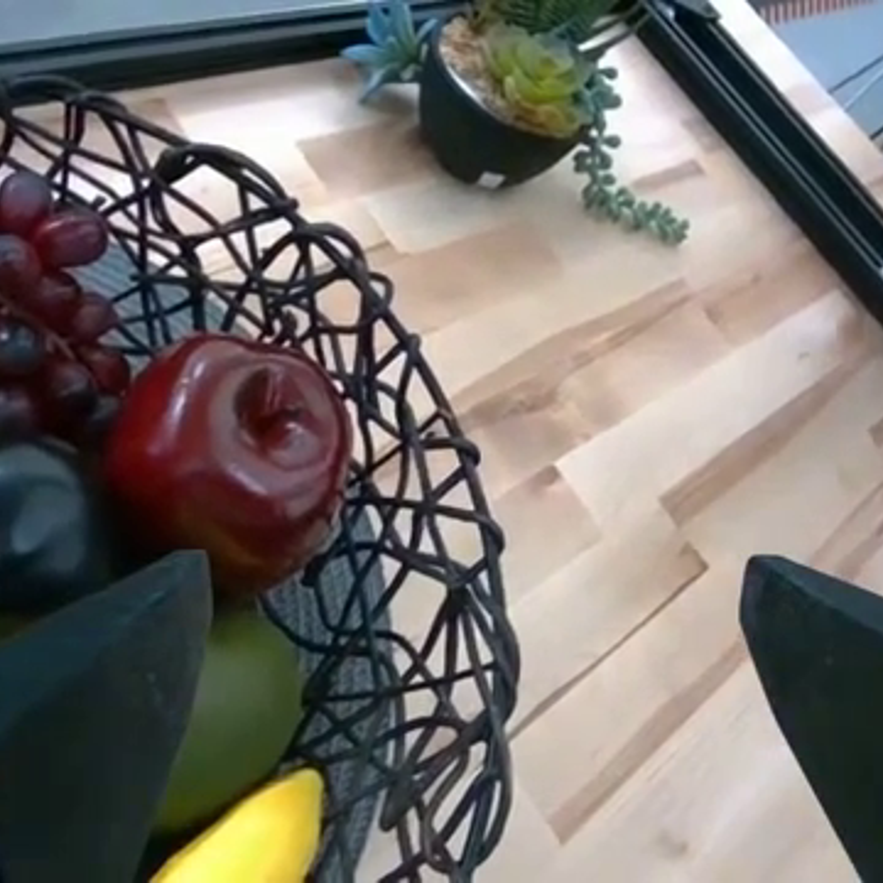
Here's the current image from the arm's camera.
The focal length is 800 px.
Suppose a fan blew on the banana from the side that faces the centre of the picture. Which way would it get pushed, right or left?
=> left
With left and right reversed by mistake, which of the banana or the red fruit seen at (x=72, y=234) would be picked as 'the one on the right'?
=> the red fruit
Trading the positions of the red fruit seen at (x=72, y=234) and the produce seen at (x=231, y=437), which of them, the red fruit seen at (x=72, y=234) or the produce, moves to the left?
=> the produce
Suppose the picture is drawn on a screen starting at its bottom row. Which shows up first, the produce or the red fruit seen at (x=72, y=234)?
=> the produce
